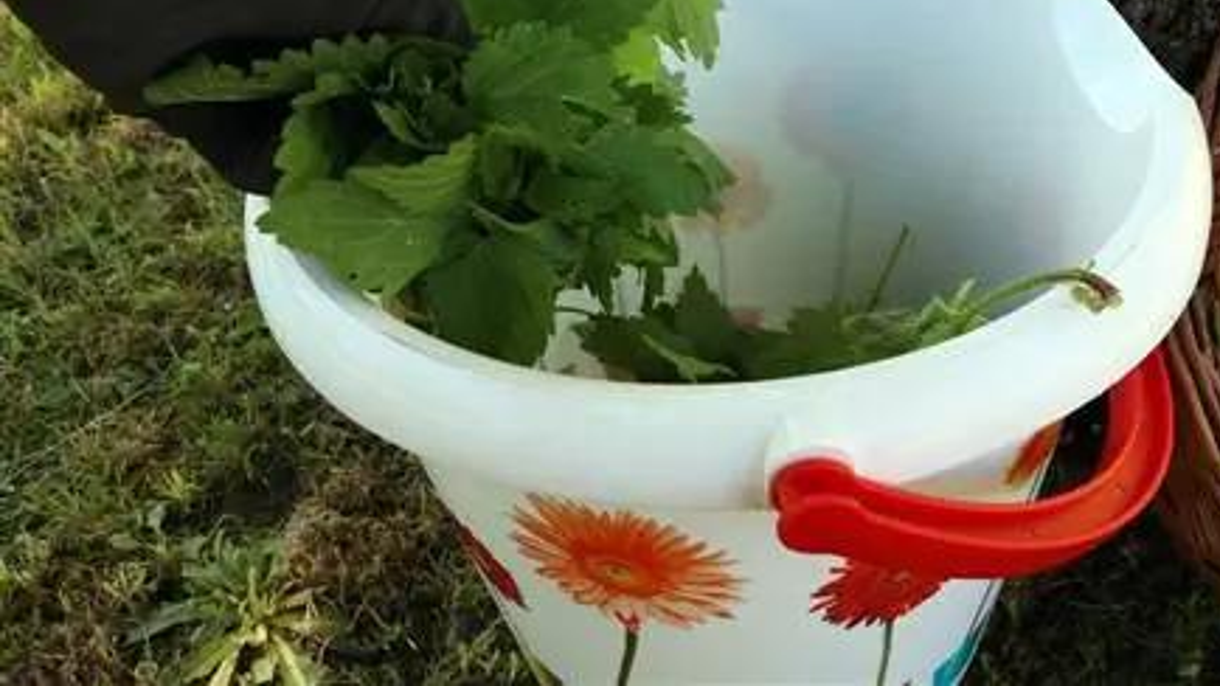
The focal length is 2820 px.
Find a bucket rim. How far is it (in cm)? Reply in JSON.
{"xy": [827, 392], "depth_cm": 82.1}
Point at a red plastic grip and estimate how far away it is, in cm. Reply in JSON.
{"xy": [985, 527], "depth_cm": 82.2}
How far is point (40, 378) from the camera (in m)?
1.294
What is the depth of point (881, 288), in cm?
113.7
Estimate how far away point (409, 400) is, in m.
0.843
